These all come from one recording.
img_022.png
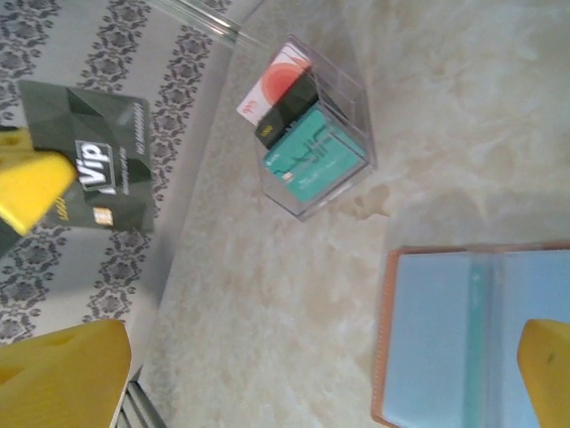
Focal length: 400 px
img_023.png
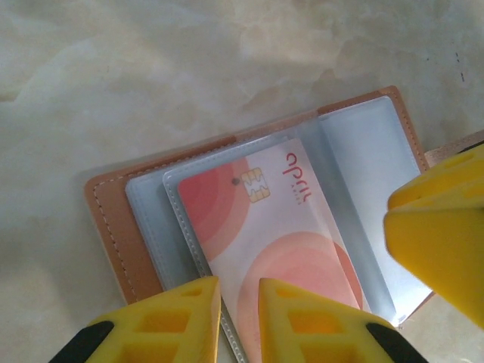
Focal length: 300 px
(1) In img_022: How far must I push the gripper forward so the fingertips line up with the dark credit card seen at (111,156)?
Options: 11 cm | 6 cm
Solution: 11 cm
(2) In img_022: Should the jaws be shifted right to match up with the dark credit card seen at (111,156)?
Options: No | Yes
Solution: No
